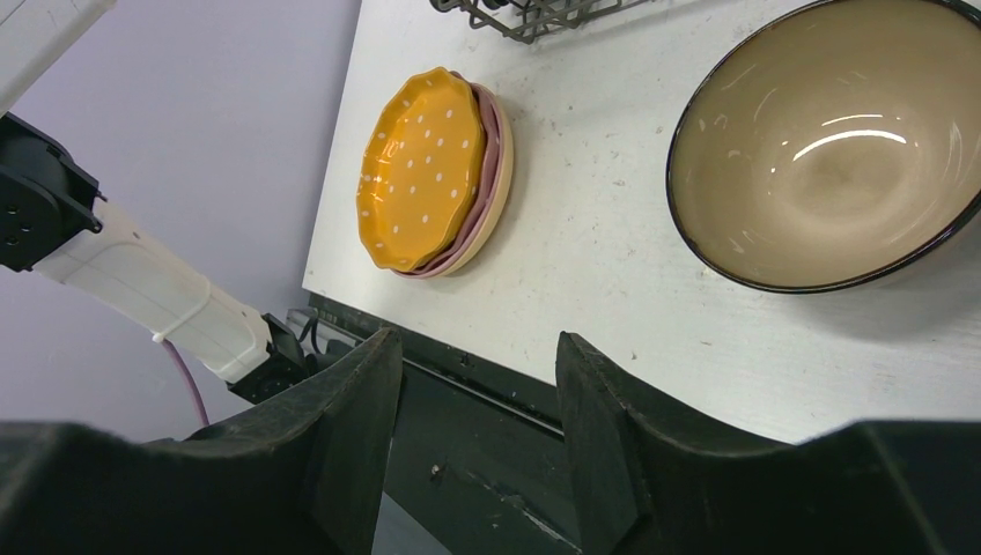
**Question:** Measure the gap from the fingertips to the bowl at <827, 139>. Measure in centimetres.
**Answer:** 22.2

